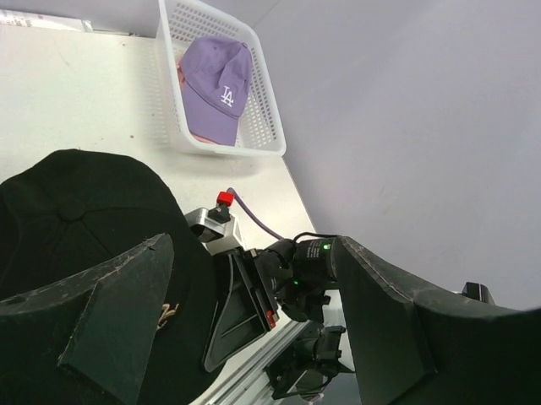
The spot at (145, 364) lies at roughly twelve centimetres from the camera.
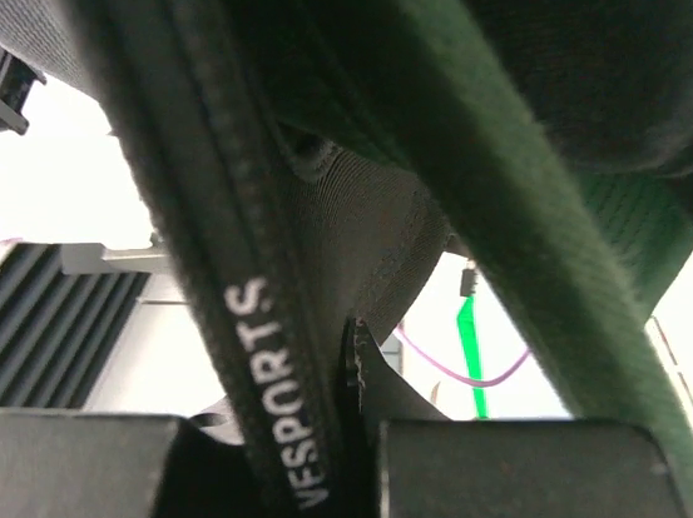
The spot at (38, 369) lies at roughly two hundred seventy-nine centimetres from the camera.
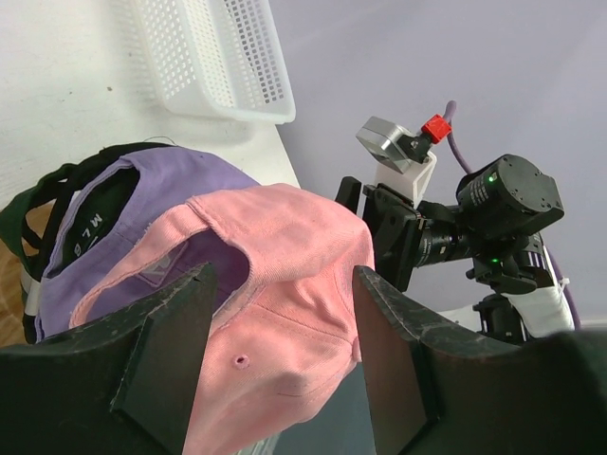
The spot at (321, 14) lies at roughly seventy-five centimetres from the camera.
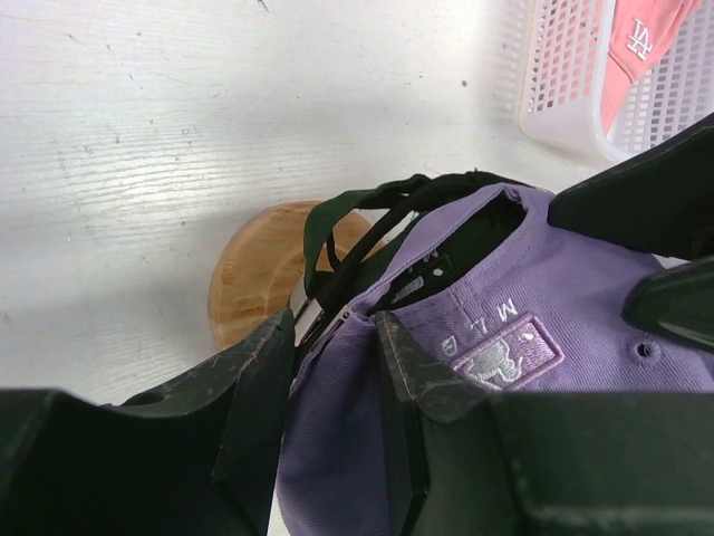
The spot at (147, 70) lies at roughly twenty-seven centimetres from the camera.
